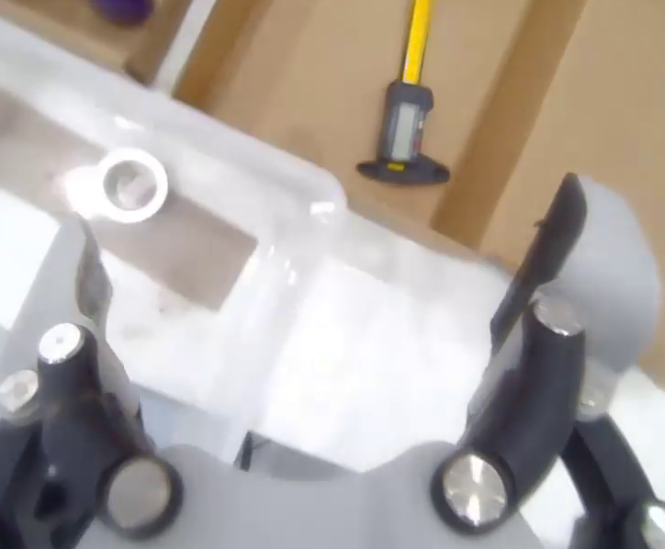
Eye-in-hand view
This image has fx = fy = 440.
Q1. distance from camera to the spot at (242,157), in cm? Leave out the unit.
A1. 22.8

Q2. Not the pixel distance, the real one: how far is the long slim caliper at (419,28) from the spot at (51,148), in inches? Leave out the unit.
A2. 11.0

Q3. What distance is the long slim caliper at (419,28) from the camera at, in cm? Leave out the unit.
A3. 30.8

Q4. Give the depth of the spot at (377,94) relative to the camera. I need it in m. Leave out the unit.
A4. 0.323

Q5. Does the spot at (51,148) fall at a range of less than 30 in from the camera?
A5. yes

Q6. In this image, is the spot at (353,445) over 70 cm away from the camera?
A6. no

